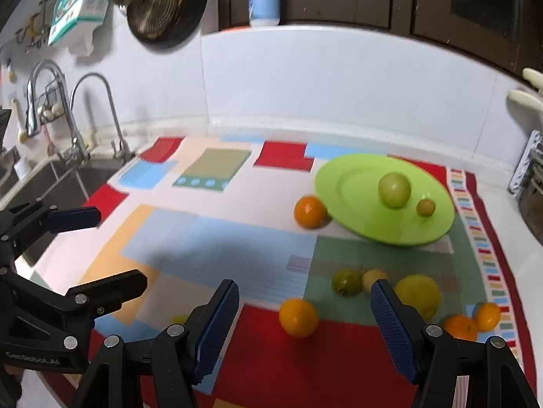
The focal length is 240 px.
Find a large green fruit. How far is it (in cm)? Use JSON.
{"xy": [394, 189], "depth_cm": 31.1}
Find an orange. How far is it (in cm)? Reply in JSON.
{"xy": [298, 317], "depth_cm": 18.8}
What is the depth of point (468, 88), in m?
0.325
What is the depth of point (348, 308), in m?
0.223
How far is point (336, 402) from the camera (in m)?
0.153
